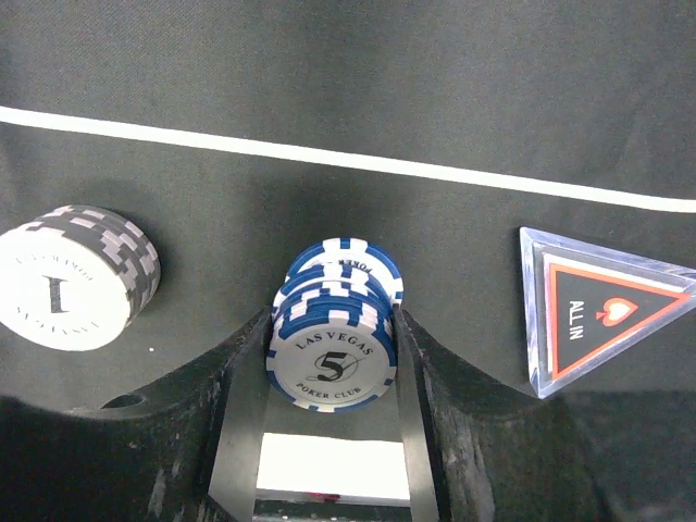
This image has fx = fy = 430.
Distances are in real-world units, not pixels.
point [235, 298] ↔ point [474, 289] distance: 8.3 cm
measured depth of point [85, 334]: 12.3 cm
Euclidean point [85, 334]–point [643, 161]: 17.3 cm
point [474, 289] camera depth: 14.8 cm
